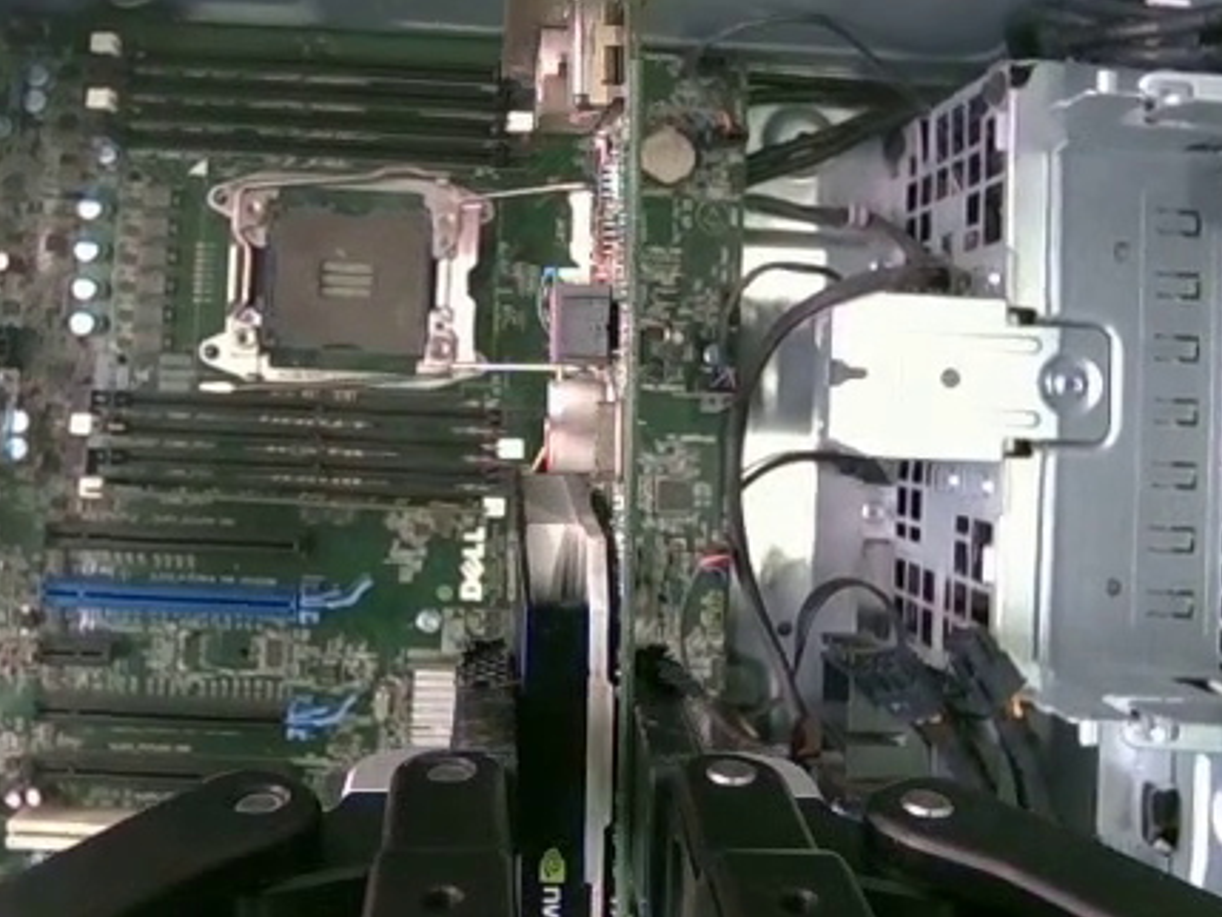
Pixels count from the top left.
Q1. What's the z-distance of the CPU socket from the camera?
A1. 0.405m

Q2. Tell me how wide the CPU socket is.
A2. 0.086m

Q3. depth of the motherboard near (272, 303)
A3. 0.403m

